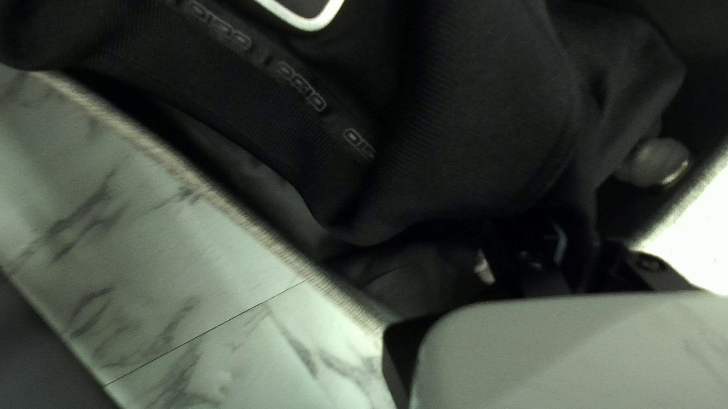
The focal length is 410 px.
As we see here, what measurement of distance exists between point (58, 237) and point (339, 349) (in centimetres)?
22.3

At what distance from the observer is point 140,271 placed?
0.304 metres

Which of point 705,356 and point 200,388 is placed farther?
point 200,388

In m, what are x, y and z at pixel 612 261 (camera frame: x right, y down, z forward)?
(0.070, 0.013, 0.116)

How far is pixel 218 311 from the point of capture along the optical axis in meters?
0.312

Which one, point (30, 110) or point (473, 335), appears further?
point (30, 110)

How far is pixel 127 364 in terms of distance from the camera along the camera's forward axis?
1.076ft

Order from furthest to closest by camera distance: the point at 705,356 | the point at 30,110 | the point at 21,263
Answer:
the point at 21,263, the point at 30,110, the point at 705,356

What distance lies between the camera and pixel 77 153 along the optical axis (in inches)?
11.04

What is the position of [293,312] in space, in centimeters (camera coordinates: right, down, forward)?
(-5.5, 7.5, 31.1)

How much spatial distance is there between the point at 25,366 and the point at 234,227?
204 millimetres

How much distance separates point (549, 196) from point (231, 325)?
0.265 m

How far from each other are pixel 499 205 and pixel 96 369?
13.94 inches

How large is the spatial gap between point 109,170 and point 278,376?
198 millimetres

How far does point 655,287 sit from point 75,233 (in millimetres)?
344

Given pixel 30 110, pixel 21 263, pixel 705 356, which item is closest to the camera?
pixel 705 356

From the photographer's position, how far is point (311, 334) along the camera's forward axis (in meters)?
0.316

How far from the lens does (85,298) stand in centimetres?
31.2

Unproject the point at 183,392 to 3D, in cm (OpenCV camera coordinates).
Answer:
(-14.9, 14.6, 33.4)

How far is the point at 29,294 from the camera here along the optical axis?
1.024 feet

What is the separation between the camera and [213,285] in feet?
1.004

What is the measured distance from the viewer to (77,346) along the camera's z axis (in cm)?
32.4

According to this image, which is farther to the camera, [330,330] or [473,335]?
[330,330]
